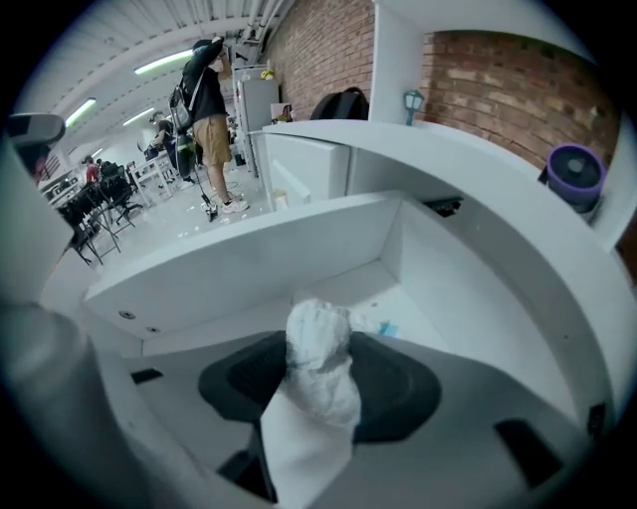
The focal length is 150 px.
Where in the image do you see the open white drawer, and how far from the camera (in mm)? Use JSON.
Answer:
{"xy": [249, 259], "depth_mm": 91}

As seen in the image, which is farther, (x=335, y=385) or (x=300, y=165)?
(x=300, y=165)

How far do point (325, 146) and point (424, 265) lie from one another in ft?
0.418

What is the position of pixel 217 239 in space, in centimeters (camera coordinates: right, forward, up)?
(-5.7, 7.5, 1.0)

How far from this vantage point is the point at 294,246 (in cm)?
9.9

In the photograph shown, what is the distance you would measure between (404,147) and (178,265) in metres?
0.132

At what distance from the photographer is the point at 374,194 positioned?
0.367ft

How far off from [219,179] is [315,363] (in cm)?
160.2

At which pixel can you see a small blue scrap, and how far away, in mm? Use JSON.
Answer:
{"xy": [388, 328], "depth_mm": 117}

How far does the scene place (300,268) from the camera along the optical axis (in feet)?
0.388

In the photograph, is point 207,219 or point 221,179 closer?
point 221,179

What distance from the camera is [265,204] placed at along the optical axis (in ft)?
5.131

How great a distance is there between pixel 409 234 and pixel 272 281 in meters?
0.121

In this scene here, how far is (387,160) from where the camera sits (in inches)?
4.25

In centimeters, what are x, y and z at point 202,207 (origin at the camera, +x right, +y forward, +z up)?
(-144.6, 154.5, 60.8)

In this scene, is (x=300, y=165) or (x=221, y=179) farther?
(x=221, y=179)

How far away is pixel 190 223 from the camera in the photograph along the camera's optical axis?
4.347 ft

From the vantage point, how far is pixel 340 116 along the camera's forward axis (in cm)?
48.1

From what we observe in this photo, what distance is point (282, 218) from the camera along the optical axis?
3.44 inches
